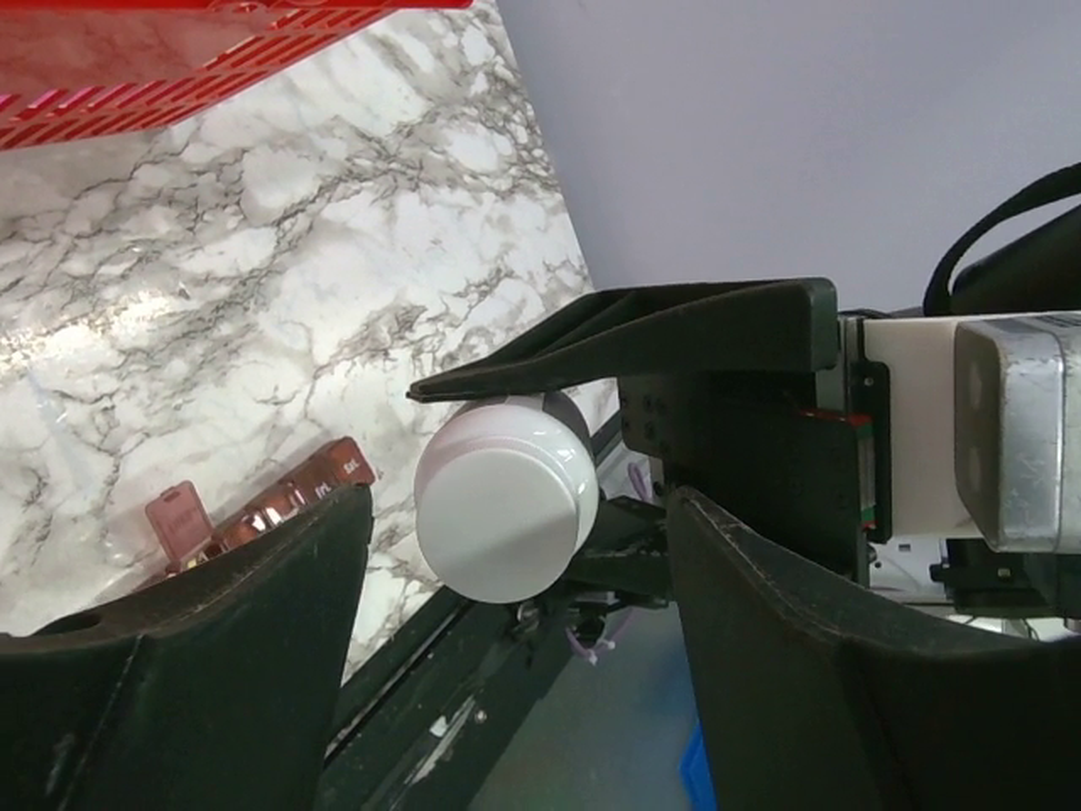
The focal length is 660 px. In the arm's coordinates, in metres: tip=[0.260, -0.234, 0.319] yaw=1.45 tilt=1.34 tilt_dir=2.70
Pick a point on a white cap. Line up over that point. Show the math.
White cap: pixel (505, 499)
Where the gripper would land: (489, 500)
Error right in the image ≈ 0.004 m
Error up in the image ≈ 0.000 m
Image right, in the arm's axes = (cos(yaw), sin(yaw)) = (cos(1.45), sin(1.45)) = (0.121, 0.993)
Image up, in the arm's axes = (-sin(yaw), cos(yaw)) = (-0.993, 0.121)
Move = error right × image right + error up × image up = 0.004 × (0.121, 0.993) + 0.000 × (-0.993, 0.121) = (0.000, 0.004) m
Goal = tip + move = (0.260, -0.234) + (0.000, 0.004) = (0.260, -0.230) m
Length of the move = √(0.000² + 0.004²) = 0.004 m
Lined up already (within 0.02 m)? 0.004 < 0.02, so yes
